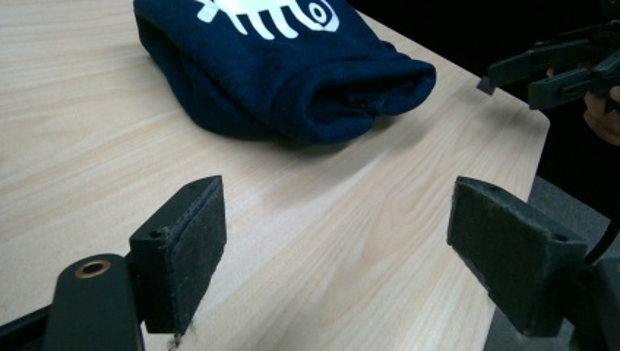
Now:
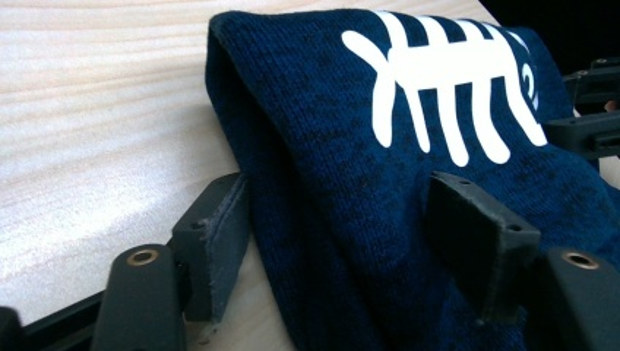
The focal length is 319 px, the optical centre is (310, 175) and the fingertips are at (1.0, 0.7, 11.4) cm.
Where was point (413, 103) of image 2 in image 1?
[234, 19]
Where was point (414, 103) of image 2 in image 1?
[234, 19]
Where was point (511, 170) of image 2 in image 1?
[300, 39]
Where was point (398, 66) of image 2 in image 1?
[221, 4]
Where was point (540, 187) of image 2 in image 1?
[315, 41]
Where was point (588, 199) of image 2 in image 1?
[340, 42]
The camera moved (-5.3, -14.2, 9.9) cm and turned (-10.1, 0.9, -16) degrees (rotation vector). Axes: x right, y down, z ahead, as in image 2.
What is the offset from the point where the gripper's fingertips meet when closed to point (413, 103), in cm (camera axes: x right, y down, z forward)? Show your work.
In image 1: (234, 19)
Lens distortion: small
With the camera's turn undone = (234, 19) rotated by (10.1, -0.9, 16) degrees = (279, -77)
Shift in y = -77 − 103 = -180 px
Pixels from centre = -77 − 175 = -252 px
Depth = (focal length × move down − pixels from centre × move ahead) / shift = (319 × (-14.2) − (-252) × 9.9) / (-180) = (-4529.8 − (-2494.8)) / (-180) = -2035 / (-180) = 11.3 cm
Right of the camera = (x − centre x) × depth / focal length = (413 − 310) × 11.3 / 319 = 3.6 cm
Down from the camera = (y − centre y) × depth / focal length = (103 − 175) × 11.3 / 319 = -2.6 cm
Offset = (right, down, depth) − fingertips = (3.6, -2.6, 11.3) − (1.0, 0.7, 11.4) = (2.6, -3.3, -0.1) cm
Between the fingers? no
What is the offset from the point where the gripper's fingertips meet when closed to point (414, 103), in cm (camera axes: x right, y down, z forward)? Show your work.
In image 1: (234, 19)
Lens distortion: small
With the camera's turn undone = (234, 19) rotated by (10.1, -0.9, 16) degrees = (279, -77)
Shift in y = -77 − 103 = -180 px
Pixels from centre = -77 − 175 = -252 px
Depth = (focal length × move down − pixels from centre × move ahead) / shift = (319 × (-14.2) − (-252) × 9.9) / (-180) = (-4529.8 − (-2494.8)) / (-180) = -2035 / (-180) = 11.3 cm
Right of the camera = (x − centre x) × depth / focal length = (414 − 310) × 11.3 / 319 = 3.7 cm
Down from the camera = (y − centre y) × depth / focal length = (103 − 175) × 11.3 / 319 = -2.6 cm
Offset = (right, down, depth) − fingertips = (3.7, -2.6, 11.3) − (1.0, 0.7, 11.4) = (2.7, -3.3, -0.1) cm
Between the fingers? no
